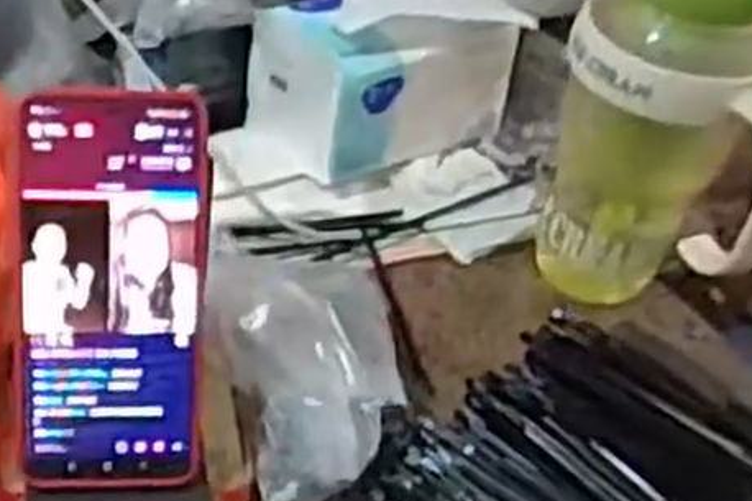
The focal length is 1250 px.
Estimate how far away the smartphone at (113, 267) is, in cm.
51.3
